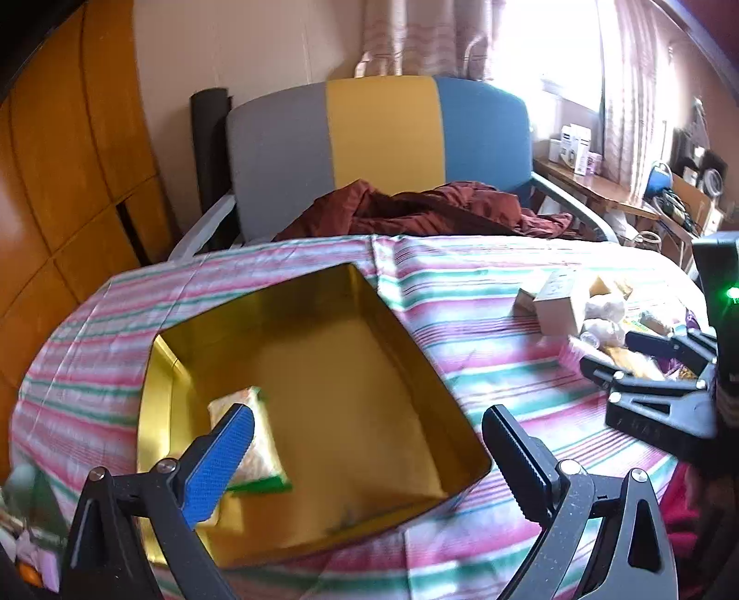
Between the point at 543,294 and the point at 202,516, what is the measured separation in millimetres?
367

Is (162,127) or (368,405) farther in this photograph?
(162,127)

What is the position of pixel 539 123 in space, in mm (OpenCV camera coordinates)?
(847, -982, 948)

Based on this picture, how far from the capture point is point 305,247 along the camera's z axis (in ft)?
1.587

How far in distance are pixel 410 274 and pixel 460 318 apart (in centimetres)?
11.1

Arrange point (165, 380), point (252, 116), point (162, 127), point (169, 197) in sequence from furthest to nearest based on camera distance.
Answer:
point (169, 197)
point (162, 127)
point (252, 116)
point (165, 380)

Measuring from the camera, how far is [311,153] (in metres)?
0.820

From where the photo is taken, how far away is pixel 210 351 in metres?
0.324

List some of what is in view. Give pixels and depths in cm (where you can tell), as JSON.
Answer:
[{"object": "green-and-white packet", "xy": [256, 446]}, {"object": "cluttered shelf", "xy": [601, 185]}, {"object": "wooden wardrobe", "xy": [69, 162]}, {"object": "gold tin box", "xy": [324, 397], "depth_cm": 27.0}]

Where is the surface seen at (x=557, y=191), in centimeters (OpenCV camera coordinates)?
(66.6, -46.1, 75.5)

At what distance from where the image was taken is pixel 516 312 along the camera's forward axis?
0.337m

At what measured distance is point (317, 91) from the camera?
28.19 inches

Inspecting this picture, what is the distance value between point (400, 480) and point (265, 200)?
0.981m

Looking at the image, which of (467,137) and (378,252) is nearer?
(378,252)

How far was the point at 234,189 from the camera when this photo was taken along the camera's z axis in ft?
2.865

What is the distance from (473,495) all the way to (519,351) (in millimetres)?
173

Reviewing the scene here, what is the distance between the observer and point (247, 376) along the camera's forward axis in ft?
0.964

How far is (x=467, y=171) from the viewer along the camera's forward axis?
2.803ft
